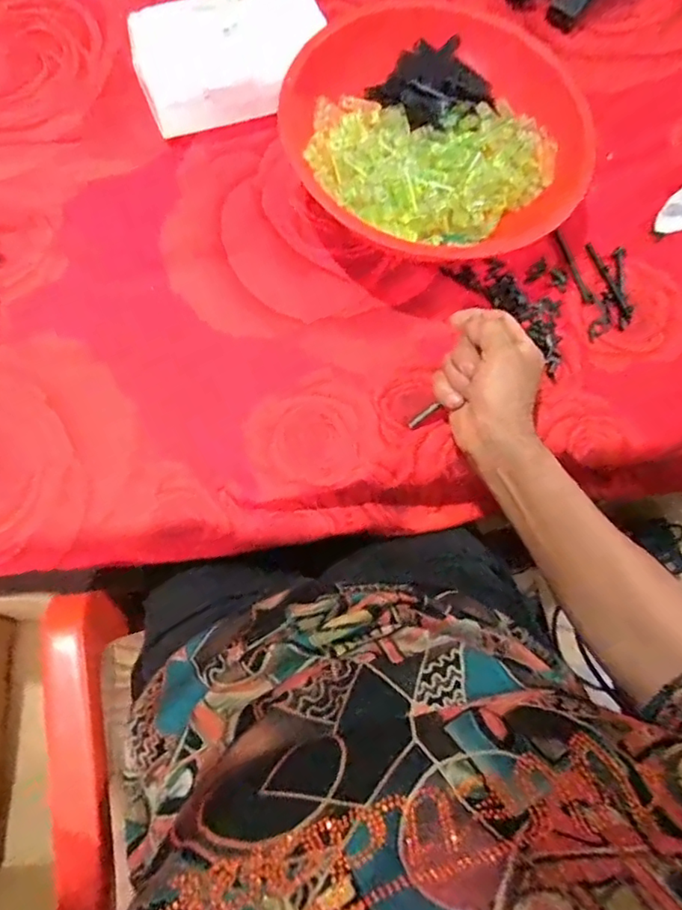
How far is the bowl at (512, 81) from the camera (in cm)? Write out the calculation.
Edge pixels: (278, 129), (593, 129)
Physical size ≈ 26.5 cm
Size in the image = 593 − 278 = 315 px
Focal length ≈ 570 px
Distance = focal length × physical size ÷ size in the image = 570 × 26.5 ÷ 315 = 48.0 cm
